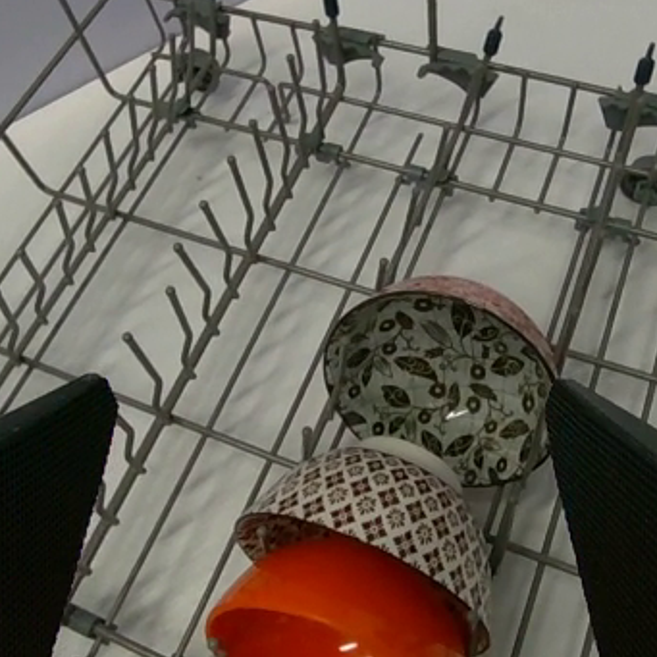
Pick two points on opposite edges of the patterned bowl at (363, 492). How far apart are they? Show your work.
Real size ≈ 9.2 cm
Edges: (280, 480), (488, 569)
Size in pixels = √((488 - 280)² + (569 - 480)²) = 226 px
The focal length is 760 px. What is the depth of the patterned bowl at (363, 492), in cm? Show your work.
Distance = focal length · real size / size in pixels = 760 · 9.2 / 226 = 30.9 cm
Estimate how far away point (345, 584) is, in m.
0.280
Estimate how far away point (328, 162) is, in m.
0.512
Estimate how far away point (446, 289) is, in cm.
33.4
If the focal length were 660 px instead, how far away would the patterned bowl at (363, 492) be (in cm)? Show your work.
Distance = focal length · real size / size in pixels = 660 · 9.2 / 226 = 26.9 cm
